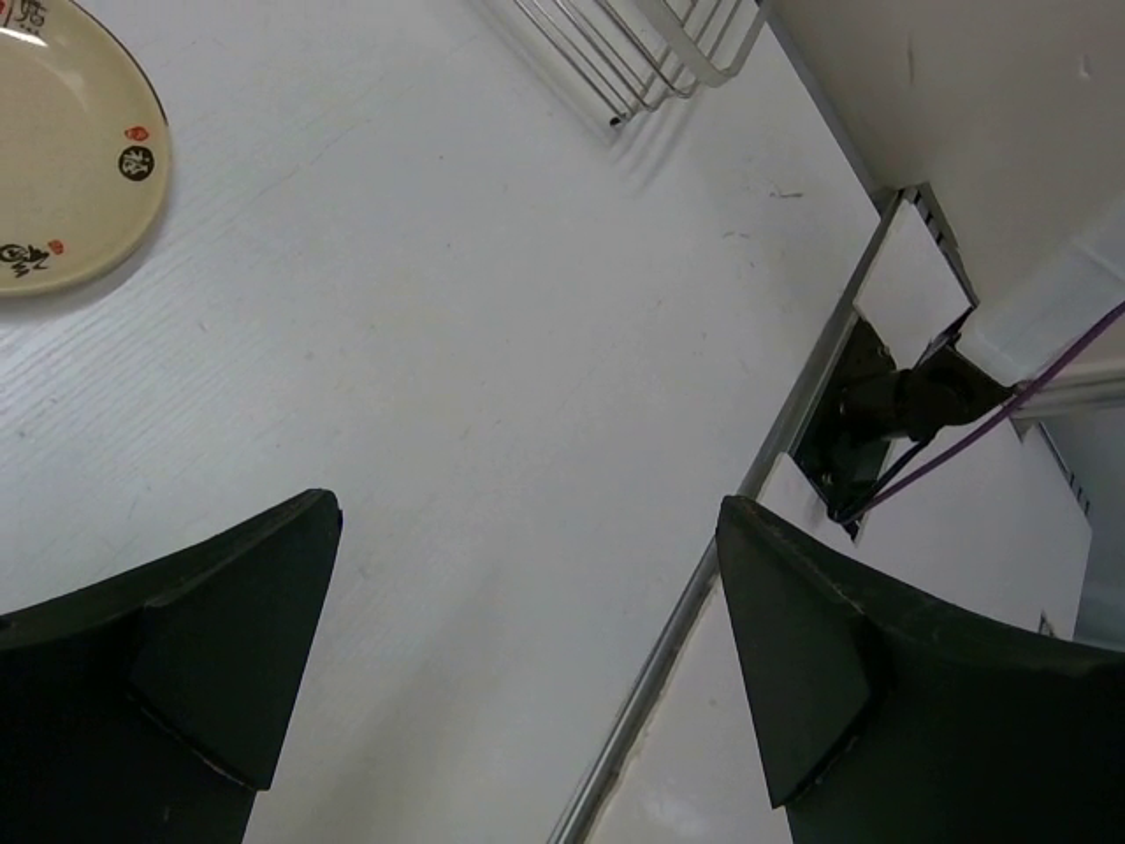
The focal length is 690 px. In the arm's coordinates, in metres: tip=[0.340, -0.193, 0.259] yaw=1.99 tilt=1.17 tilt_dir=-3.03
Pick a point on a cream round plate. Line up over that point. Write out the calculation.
Cream round plate: at (83, 130)
Going straight down, the gripper lands at: (258, 536)
Error right in the picture ≈ -0.095 m
Error up in the picture ≈ 0.189 m
Picture right, in the arm's axes = (cos(yaw), sin(yaw)) = (cos(1.99), sin(1.99)) = (-0.407, 0.913)
Picture up, in the arm's axes = (-sin(yaw), cos(yaw)) = (-0.913, -0.407)
Move = error right · picture right + error up · picture up = -0.095 · (-0.407, 0.913) + 0.189 · (-0.913, -0.407) = (-0.134, -0.164) m
New position = tip + move = (0.340, -0.193) + (-0.134, -0.164) = (0.206, -0.357) m
Length of the move = √((-0.134)² + (-0.164)²) = 0.212 m
Lined up before moving (within 0.02 m)? 0.212 ≥ 0.02, so no
